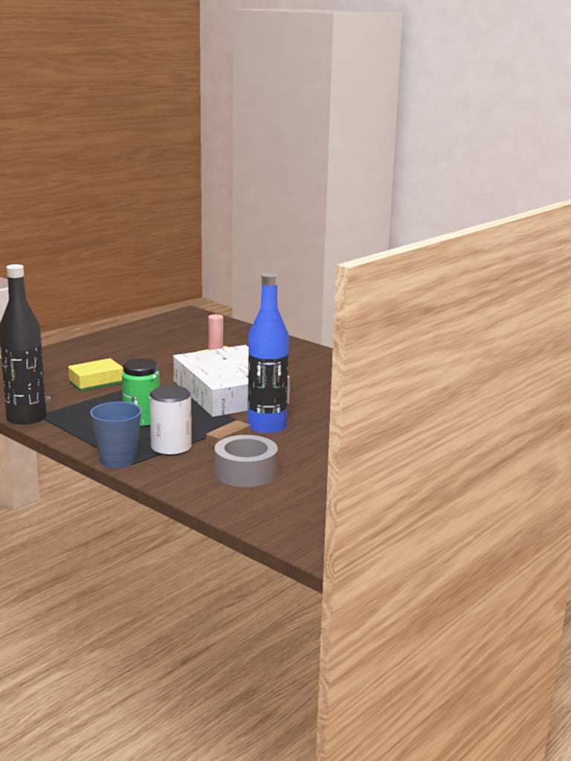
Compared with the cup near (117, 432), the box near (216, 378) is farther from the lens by 0.3 m.
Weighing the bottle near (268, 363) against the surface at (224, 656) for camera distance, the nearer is the bottle near (268, 363).
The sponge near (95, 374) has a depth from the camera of 2.1 m.
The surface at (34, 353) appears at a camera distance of 1.9 m.
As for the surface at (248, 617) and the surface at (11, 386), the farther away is the surface at (248, 617).
